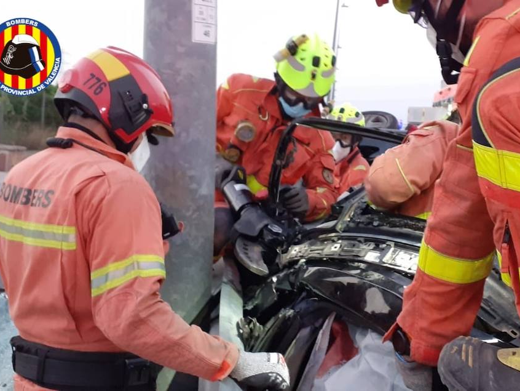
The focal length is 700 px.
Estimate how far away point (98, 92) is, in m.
1.537
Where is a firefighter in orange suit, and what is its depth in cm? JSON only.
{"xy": [271, 116], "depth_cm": 294.1}
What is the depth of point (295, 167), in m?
3.078
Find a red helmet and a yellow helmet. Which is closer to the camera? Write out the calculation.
Red helmet: at (117, 95), depth ≈ 155.2 cm
Yellow helmet: at (307, 65), depth ≈ 286.9 cm
Depths: 155.2 < 286.9
Closer to the camera: red helmet
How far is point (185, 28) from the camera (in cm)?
183.7
